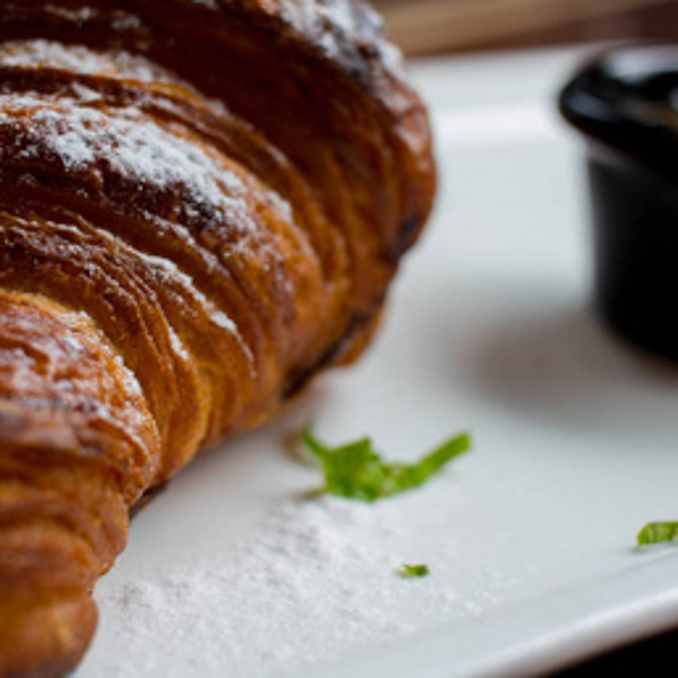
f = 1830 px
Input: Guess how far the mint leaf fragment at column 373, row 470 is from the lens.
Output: 23.8cm
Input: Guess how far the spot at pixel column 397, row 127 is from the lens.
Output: 24.4cm
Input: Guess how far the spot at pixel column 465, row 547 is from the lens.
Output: 22.4cm
